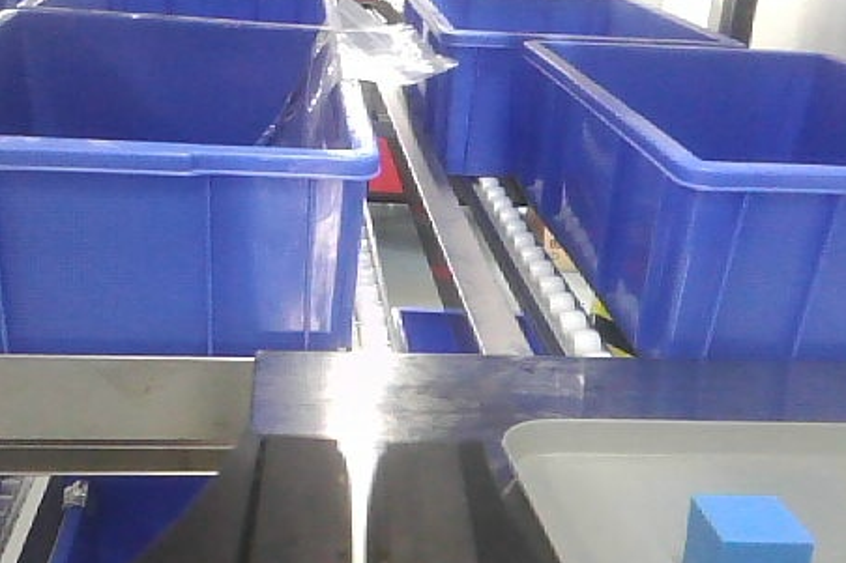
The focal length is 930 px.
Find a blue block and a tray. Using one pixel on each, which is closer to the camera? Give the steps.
Blue block: at (747, 556), depth ~ 34.8 cm
Tray: at (601, 500), depth ~ 43.4 cm
Depths: 34.8 < 43.4
Closer to the camera: blue block
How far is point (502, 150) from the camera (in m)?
1.023
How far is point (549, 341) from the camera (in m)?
0.759
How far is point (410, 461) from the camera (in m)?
0.110
